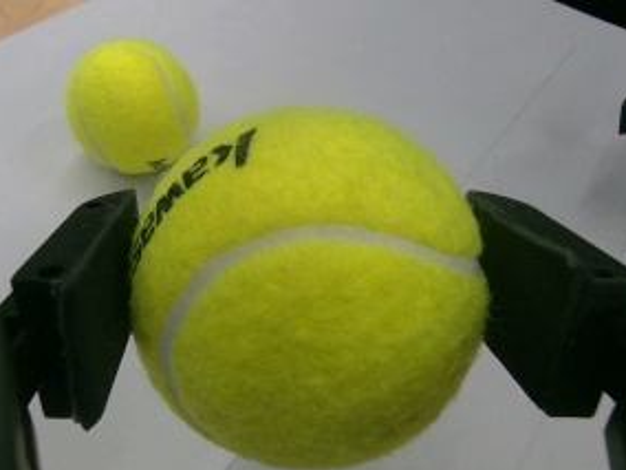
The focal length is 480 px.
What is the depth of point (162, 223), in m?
0.087
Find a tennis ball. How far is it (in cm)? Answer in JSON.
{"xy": [309, 283], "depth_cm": 7.4}
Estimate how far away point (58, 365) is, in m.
0.078
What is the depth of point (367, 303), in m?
0.074
